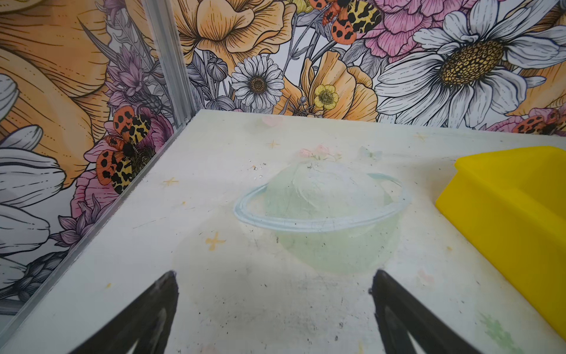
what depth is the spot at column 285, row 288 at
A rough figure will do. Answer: 21 centimetres
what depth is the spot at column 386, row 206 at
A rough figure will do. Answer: 30 centimetres
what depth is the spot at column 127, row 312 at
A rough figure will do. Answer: 7 centimetres
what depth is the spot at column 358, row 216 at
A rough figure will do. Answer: 28 centimetres
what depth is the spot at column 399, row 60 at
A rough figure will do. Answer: 42 centimetres
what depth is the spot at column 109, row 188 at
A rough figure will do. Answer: 34 centimetres
